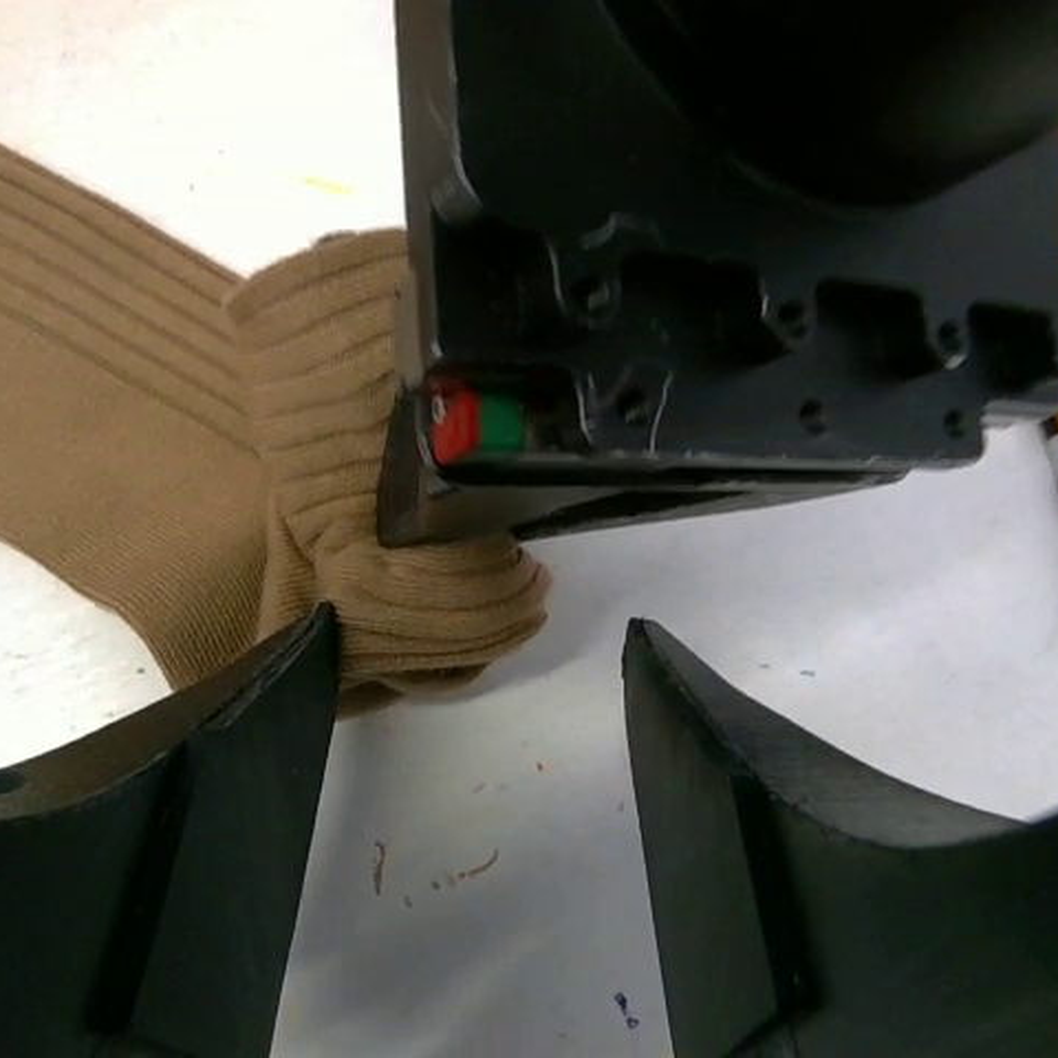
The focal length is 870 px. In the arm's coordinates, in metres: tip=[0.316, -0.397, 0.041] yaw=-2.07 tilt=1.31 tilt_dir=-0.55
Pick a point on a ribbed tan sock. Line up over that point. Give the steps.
Ribbed tan sock: pixel (36, 375)
Going straight down, the gripper lands at: (480, 637)
Gap right in the image ~ -0.090 m
Gap up in the image ~ 0.055 m
Image right, in the arm's axes = (cos(yaw), sin(yaw)) = (cos(-2.07), sin(-2.07)) = (-0.479, -0.878)
Image up, in the arm's axes = (-sin(yaw), cos(yaw)) = (0.878, -0.479)
Move = gap right * image right + gap up * image up = -0.090 * (-0.479, -0.878) + 0.055 * (0.878, -0.479) = (0.091, 0.053) m
Goal = tip + move = (0.316, -0.397) + (0.091, 0.053) = (0.407, -0.344) m
Length of the move = sqrt(0.091**2 + 0.053**2) = 0.105 m
Lined up before the move (within 0.02 m)? 0.105 >= 0.02, so no
